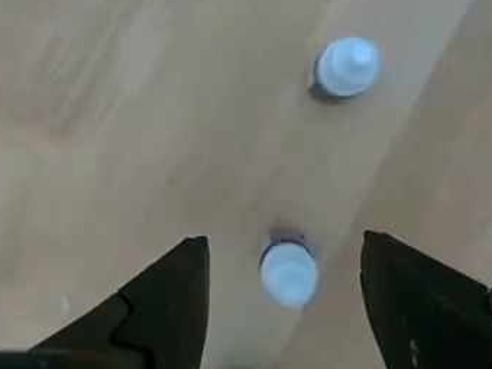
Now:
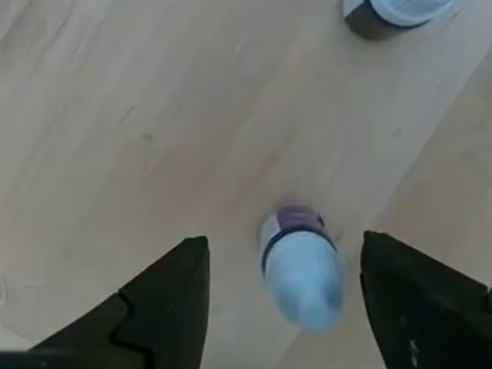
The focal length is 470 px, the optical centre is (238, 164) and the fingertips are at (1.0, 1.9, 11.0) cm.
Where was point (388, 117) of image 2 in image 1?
[345, 157]
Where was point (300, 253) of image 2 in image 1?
[285, 260]
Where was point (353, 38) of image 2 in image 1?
[314, 103]
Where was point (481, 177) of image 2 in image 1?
[420, 196]
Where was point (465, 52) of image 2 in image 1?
[395, 109]
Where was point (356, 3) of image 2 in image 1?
[312, 81]
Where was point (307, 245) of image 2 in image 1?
[291, 253]
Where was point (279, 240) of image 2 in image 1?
[270, 250]
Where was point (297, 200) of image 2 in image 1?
[284, 220]
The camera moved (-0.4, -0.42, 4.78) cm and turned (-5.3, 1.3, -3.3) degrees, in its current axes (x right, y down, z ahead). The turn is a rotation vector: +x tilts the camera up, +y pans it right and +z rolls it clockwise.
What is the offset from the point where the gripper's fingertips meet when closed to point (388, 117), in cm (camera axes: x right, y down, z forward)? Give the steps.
Match in image 1: (345, 157)
Lens distortion: small
Corrected for the turn = (345, 157) rotated by (5.3, -1.3, 3.3) degrees = (336, 119)
Shift in x = 336 - 388 = -52 px
Pixels from centre = 336 - 238 = 98 px
Depth = (focal length * move right - pixels from centre * move ahead) / shift = (470 * (-0.4) - 98 * 4.78) / (-52) = (-188 - 468.44) / (-52) = -656.44 / (-52) = 12.6 cm
Right of the camera = (x - centre x) * depth / focal length = (388 - 238) * 12.6 / 470 = 4.0 cm
Down from the camera = (y - centre y) * depth / focal length = (117 - 164) * 12.6 / 470 = -1.3 cm
From the fingertips = (right, down, depth) - fingertips = (4.0, -1.3, 12.6) - (1.0, 1.9, 11.0) = (3.0, -3.2, 1.6) cm
Would the fingertips close on that exact spot? no
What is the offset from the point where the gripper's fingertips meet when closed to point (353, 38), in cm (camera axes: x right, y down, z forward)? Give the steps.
Match in image 1: (314, 103)
Lens distortion: small
Corrected for the turn = (314, 103) rotated by (5.3, -1.3, 3.3) degrees = (309, 63)
Shift in x = 309 - 353 = -44 px
Pixels from centre = 309 - 238 = 71 px
Depth = (focal length * move right - pixels from centre * move ahead) / shift = (470 * (-0.4) - 71 * 4.78) / (-44) = (-188 - 339.38) / (-44) = -527.38 / (-44) = 12.0 cm
Right of the camera = (x - centre x) * depth / focal length = (353 - 238) * 12.0 / 470 = 2.9 cm
Down from the camera = (y - centre y) * depth / focal length = (38 - 164) * 12.0 / 470 = -3.2 cm
From the fingertips = (right, down, depth) - fingertips = (2.9, -3.2, 12.0) - (1.0, 1.9, 11.0) = (1.9, -5.1, 1.0) cm
Would the fingertips close on that exact spot? no
